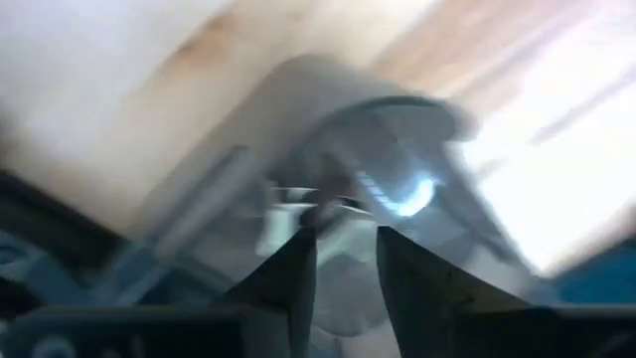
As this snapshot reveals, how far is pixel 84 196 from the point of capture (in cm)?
14.1

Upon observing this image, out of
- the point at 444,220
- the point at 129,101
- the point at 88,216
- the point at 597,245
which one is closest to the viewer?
the point at 129,101

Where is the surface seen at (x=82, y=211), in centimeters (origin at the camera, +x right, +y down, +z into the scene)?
(-10.8, 1.3, 14.5)

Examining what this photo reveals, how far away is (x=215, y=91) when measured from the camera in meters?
0.13

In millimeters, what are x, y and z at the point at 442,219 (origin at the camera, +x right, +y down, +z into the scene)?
(72, 22, 189)

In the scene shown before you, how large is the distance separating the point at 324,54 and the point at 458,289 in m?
0.10

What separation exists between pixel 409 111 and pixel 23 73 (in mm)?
149

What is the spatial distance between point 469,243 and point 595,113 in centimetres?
9.8

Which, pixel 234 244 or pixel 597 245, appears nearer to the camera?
pixel 234 244

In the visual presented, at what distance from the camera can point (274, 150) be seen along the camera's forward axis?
0.15 metres

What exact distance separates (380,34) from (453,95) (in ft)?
0.15

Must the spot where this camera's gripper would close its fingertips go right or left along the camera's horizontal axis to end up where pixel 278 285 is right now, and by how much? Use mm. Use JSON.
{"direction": "left", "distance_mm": 18}

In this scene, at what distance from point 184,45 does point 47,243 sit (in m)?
0.10

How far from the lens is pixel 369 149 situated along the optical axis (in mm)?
153

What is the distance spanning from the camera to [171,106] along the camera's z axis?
0.416ft

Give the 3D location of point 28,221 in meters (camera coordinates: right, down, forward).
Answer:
(-0.119, 0.016, 0.130)

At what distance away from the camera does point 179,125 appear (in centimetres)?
13.2

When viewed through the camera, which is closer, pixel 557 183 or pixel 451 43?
pixel 451 43

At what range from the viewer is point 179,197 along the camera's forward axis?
15.0cm

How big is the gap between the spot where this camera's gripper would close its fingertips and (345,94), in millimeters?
63

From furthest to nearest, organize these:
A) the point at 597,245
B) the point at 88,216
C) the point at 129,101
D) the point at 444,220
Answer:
the point at 597,245 → the point at 444,220 → the point at 88,216 → the point at 129,101

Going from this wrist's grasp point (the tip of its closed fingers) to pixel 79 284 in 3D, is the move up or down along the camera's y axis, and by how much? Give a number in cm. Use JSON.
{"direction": "down", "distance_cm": 2.6}

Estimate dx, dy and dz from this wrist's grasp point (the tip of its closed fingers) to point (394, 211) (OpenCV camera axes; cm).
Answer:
(3.1, -0.3, 6.9)

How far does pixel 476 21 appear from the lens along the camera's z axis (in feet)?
0.43

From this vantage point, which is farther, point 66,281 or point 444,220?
point 444,220

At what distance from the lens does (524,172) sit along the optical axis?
18.2cm

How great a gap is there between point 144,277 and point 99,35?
4.44 inches
